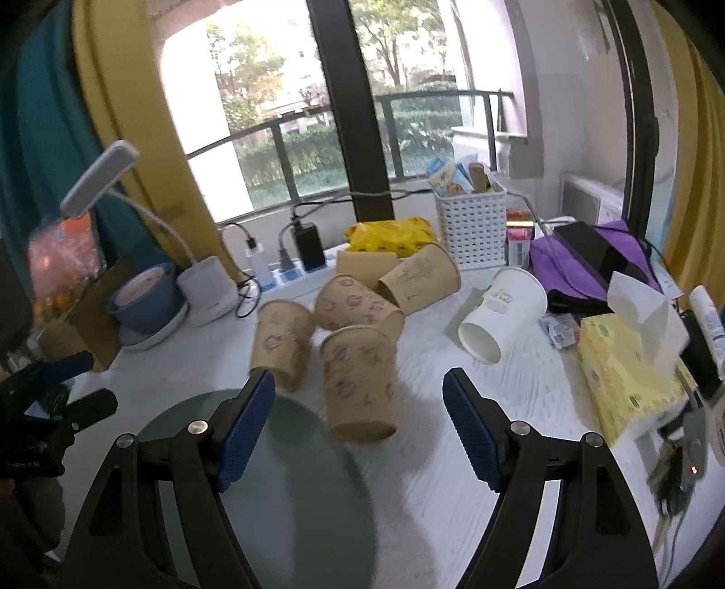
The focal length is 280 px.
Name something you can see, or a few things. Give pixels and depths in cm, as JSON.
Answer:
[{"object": "white basket", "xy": [471, 222], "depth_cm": 34.6}, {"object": "white paper cup", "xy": [503, 315], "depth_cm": 22.7}, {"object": "white desk lamp", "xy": [206, 291], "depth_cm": 42.7}, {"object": "grey plate", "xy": [289, 489], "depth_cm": 18.8}]

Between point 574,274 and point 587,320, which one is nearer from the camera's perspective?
point 587,320

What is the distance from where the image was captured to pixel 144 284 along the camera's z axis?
0.413 m

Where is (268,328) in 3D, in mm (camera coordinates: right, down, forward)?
(-96, 32, 285)

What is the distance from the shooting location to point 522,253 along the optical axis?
343 millimetres

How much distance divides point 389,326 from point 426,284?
7.4 cm

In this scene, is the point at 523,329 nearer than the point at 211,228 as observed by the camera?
Yes

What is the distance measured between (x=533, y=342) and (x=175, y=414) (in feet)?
1.324

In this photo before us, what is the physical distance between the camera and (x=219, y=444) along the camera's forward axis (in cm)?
6.5

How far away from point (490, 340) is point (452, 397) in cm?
17.0

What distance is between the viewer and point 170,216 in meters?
0.384

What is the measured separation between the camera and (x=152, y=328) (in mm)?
385

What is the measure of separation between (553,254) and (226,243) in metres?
0.532

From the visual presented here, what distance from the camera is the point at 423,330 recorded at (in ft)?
1.051

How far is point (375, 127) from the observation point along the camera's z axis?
0.405 m

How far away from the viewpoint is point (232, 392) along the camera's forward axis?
28.9 cm

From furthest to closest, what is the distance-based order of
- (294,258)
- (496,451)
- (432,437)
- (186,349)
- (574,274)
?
(294,258) > (186,349) > (574,274) > (432,437) > (496,451)

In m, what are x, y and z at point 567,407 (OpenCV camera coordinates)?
(0.194, 0.101, 0.183)
